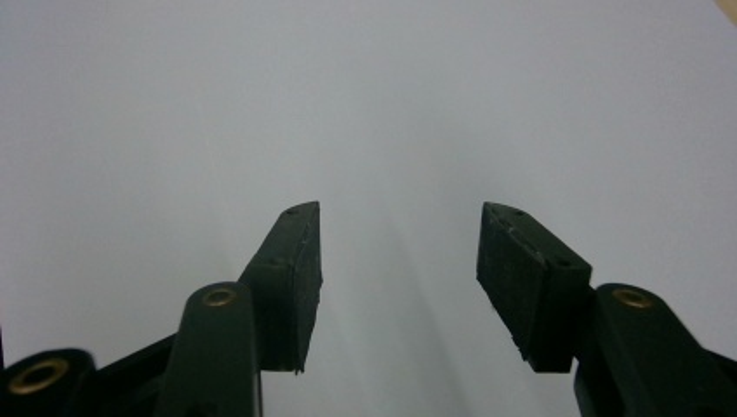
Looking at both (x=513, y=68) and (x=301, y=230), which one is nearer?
(x=301, y=230)

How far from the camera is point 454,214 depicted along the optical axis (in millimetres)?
215

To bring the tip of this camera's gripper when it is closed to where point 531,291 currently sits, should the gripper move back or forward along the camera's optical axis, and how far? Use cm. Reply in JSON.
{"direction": "back", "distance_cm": 3.6}

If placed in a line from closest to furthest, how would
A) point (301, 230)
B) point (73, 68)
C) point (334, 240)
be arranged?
point (301, 230) → point (334, 240) → point (73, 68)

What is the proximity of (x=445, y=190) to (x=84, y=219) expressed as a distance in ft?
0.659

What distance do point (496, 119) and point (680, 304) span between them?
5.73 inches

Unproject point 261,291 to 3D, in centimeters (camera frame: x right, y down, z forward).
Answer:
(-2.0, 1.6, 7.2)

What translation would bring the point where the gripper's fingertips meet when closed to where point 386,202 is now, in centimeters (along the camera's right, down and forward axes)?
(0.2, -1.0, 10.3)

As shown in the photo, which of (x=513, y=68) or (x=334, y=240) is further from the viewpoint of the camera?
(x=513, y=68)

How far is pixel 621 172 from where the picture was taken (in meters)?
0.228

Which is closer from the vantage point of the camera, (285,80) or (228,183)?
(228,183)

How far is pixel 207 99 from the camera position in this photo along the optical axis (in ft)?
0.753

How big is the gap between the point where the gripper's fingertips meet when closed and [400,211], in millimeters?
103

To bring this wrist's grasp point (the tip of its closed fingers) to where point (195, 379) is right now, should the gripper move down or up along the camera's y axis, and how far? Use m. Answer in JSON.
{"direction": "down", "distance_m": 0.017}

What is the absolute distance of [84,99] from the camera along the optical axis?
0.225 m

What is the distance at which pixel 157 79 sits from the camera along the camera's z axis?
23.2 centimetres

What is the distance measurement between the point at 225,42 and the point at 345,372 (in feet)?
0.697

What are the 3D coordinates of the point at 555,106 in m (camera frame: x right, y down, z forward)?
(0.120, -0.065, 0.241)

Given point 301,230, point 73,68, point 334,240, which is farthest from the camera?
point 73,68

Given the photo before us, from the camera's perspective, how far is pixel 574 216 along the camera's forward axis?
0.218m

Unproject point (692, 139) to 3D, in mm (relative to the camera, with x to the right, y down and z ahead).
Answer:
(207, -43, 238)

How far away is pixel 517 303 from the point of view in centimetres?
8.1

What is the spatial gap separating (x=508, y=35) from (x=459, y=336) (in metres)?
0.200

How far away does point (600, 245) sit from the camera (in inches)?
8.42

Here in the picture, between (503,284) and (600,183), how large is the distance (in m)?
0.179

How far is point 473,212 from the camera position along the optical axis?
216mm

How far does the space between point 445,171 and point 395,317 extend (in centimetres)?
8.9
